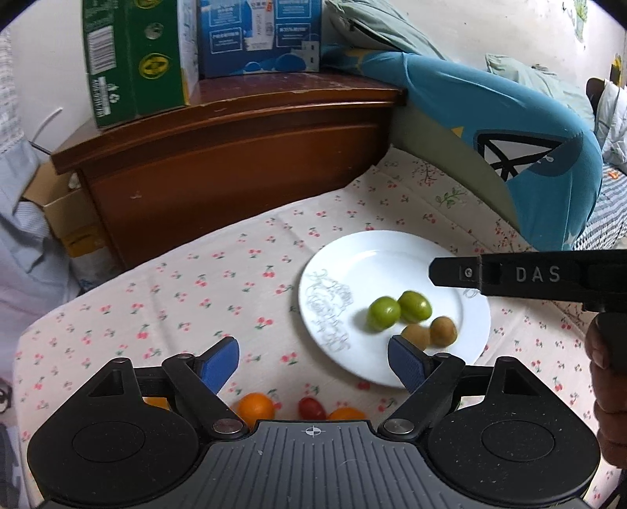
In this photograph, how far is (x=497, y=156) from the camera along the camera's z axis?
0.272 m

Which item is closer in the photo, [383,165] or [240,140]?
[240,140]

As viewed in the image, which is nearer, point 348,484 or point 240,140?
point 348,484

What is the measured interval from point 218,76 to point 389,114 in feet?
1.166

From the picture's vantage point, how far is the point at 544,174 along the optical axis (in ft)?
0.734

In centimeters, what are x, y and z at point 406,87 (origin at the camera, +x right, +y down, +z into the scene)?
(13.8, -27.2, 36.0)

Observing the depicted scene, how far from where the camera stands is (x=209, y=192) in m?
0.374

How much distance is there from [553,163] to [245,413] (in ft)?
1.207

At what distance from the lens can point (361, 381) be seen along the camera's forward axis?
0.790 feet

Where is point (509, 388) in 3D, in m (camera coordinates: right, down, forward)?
(0.065, 0.039, 0.076)

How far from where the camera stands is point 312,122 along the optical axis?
0.364 metres

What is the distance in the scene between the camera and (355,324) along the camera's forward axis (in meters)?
0.279

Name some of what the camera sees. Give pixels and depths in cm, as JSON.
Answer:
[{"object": "blue pillow", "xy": [529, 157], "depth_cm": 23.4}, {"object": "red tomato", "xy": [312, 407], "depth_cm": 21.0}, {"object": "white plate", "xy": [376, 255], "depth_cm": 34.7}, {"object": "wooden cabinet", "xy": [235, 157], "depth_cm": 35.4}]

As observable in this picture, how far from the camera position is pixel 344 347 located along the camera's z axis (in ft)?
0.825

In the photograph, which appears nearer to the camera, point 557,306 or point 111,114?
point 111,114

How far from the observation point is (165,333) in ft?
0.861

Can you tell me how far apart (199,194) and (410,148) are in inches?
12.60

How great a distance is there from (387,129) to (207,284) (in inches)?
14.07
